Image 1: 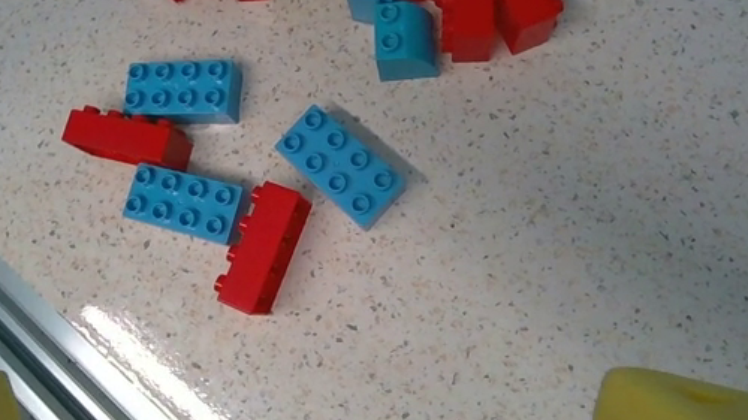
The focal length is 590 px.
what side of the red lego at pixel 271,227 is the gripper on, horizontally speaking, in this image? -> right
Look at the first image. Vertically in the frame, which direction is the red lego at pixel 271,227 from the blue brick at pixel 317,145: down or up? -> down
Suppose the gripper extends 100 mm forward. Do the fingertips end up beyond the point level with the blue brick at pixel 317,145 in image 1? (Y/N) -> N
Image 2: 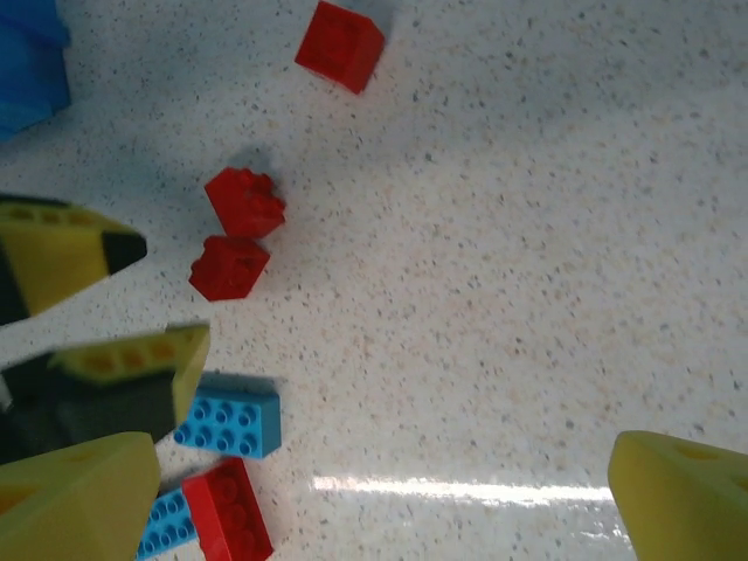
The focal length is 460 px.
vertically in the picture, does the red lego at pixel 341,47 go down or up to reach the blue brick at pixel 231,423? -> down
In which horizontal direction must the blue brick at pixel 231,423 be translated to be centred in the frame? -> right
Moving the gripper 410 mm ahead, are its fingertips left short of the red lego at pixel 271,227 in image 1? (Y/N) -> N
